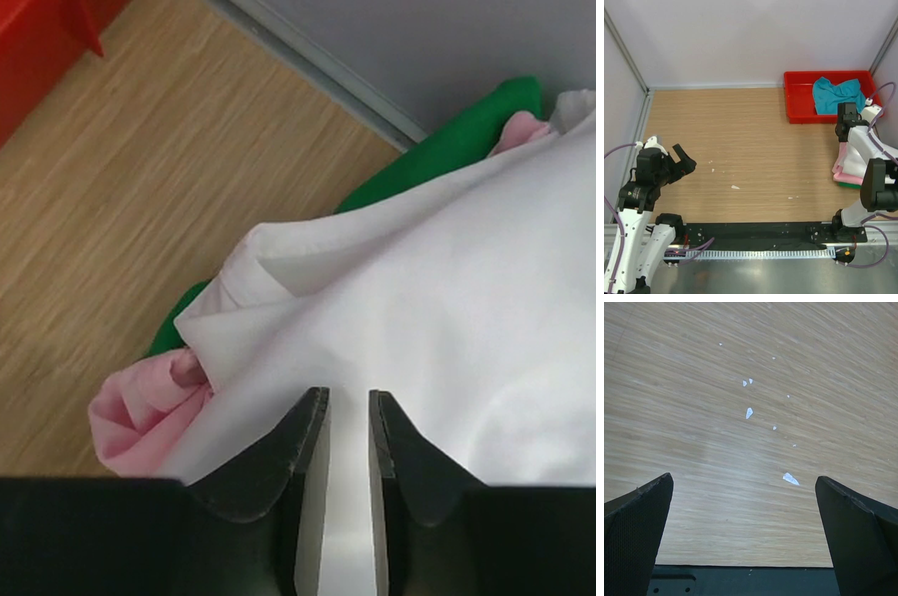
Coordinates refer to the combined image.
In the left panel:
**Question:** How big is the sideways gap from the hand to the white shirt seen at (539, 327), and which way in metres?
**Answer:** Right by 0.066 metres.

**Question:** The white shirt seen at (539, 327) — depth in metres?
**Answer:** 0.191 metres.

